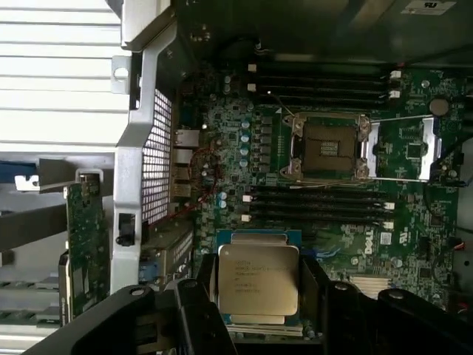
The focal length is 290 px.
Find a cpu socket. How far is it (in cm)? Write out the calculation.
Pixel: (327, 140)
Edge pixels: (323, 182), (327, 112)
Apparent span = sqrt((327 - 323)**2 + (182 - 112)**2) = 70 px
Actual span ~ 7.7 cm
Depth = focal length * actual span / apparent span = 290 * 7.7 / 70 = 31.9 cm
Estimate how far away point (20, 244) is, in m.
0.258
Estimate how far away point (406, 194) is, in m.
0.319
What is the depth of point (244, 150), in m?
0.316
